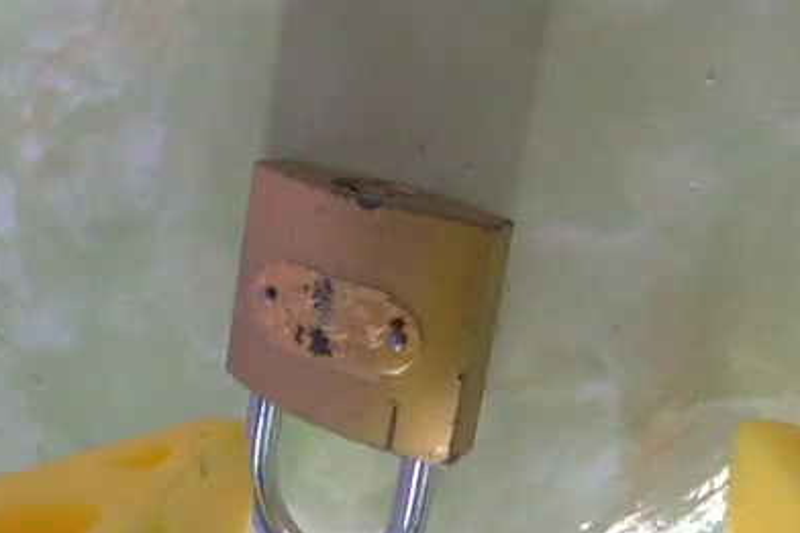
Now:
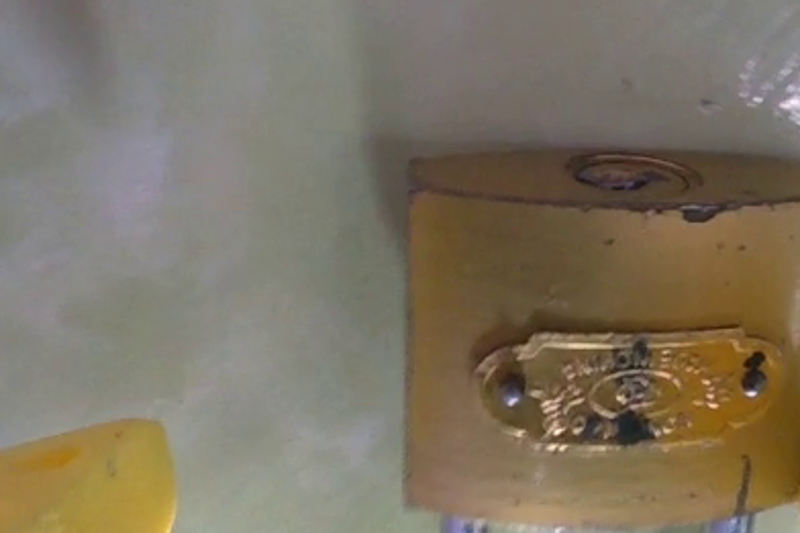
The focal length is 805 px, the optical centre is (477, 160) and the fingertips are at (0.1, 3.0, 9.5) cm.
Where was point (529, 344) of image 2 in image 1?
[277, 266]
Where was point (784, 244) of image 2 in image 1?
[423, 243]
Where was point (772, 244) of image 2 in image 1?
[414, 240]
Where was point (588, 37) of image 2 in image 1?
[400, 112]
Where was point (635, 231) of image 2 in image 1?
[332, 206]
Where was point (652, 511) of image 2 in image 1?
[334, 417]
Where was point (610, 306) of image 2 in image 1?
[317, 254]
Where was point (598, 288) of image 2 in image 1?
[312, 240]
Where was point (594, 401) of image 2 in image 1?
[302, 316]
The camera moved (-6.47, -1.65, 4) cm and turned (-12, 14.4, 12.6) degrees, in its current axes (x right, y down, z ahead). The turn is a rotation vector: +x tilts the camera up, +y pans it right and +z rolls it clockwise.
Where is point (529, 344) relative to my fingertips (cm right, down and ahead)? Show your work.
Same point in image 1: (277, 266)
Lens distortion: small
Corrected for the turn = (277, 266) rotated by (12, -14.4, -12.6) degrees = (60, 167)
Parallax in x = 60 - 529 = -469 px
Pixels from centre = 60 - 477 = -417 px
Depth = (focal length * move right - pixels from centre * move ahead) / parallax = (805 * (-6.47) - (-417) * 4) / (-469) = (-5208.35 - (-1668)) / (-469) = -3540.35 / (-469) = 7.5 cm
Right of the camera = (x - centre x) * depth / focal length = (529 - 477) * 7.5 / 805 = 0.5 cm
Down from the camera = (y - centre y) * depth / focal length = (344 - 160) * 7.5 / 805 = 1.7 cm
Offset = (right, down, depth) - fingertips = (0.5, 1.7, 7.5) - (0.1, 3.0, 9.5) = (0.4, -1.3, -2.0) cm
Between the fingers? no
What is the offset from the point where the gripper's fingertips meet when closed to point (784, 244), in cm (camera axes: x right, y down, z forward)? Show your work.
Same point in image 1: (423, 243)
Lens distortion: small
Corrected for the turn = (423, 243) rotated by (12, -14.4, -12.6) degrees = (215, 108)
Parallax in x = 215 - 784 = -569 px
Pixels from centre = 215 - 477 = -262 px
Depth = (focal length * move right - pixels from centre * move ahead) / parallax = (805 * (-6.47) - (-262) * 4) / (-569) = (-5208.35 - (-1048)) / (-569) = -4160.35 / (-569) = 7.3 cm
Right of the camera = (x - centre x) * depth / focal length = (784 - 477) * 7.3 / 805 = 2.8 cm
Down from the camera = (y - centre y) * depth / focal length = (244 - 160) * 7.3 / 805 = 0.8 cm
Offset = (right, down, depth) - fingertips = (2.8, 0.8, 7.3) - (0.1, 3.0, 9.5) = (2.7, -2.2, -2.2) cm
Between the fingers? no
